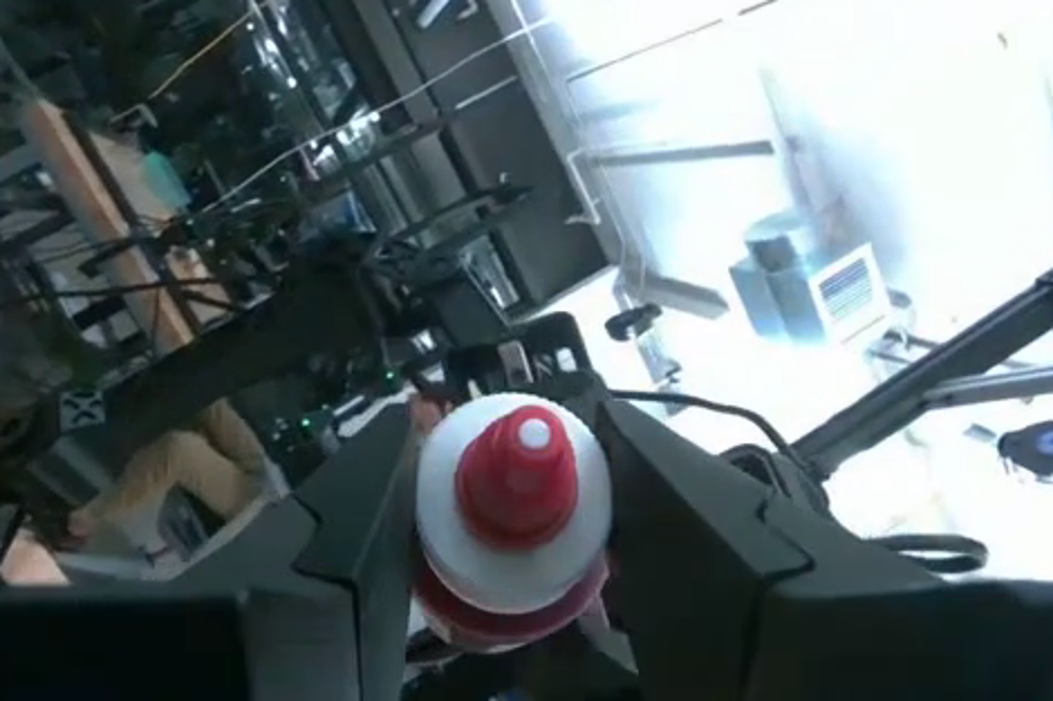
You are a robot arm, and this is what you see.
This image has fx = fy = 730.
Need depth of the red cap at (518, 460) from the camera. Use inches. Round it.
approx. 3 inches
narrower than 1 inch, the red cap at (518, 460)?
yes
